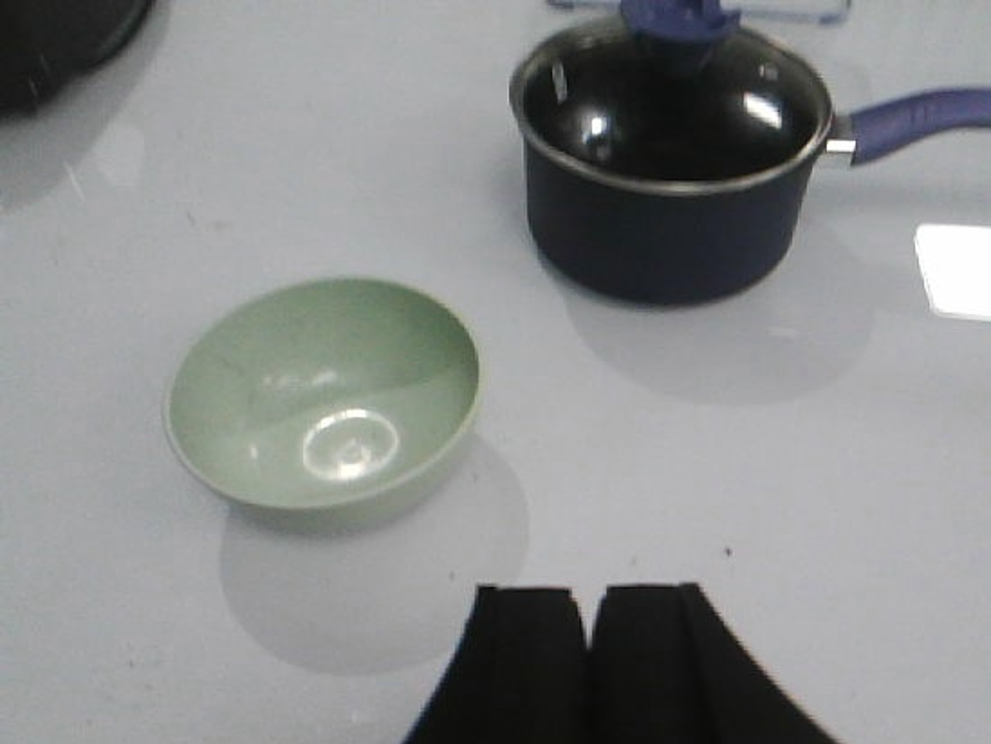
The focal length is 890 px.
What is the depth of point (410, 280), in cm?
51.3
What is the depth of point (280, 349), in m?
0.449
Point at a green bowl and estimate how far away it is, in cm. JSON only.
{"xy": [322, 405], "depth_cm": 45.5}
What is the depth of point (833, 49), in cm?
68.6
